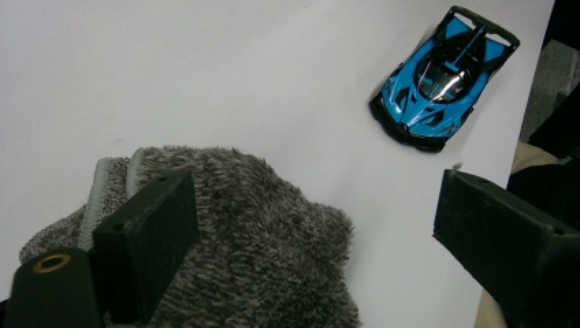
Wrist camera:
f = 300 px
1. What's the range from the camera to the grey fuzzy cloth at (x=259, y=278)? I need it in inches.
approx. 4.6 in
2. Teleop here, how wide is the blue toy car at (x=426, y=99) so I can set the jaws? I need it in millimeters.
approx. 62 mm
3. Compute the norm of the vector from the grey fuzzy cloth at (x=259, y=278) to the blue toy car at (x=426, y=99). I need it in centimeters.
approx. 18.6 cm
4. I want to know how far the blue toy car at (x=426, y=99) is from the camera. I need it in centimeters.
approx. 22.7 cm
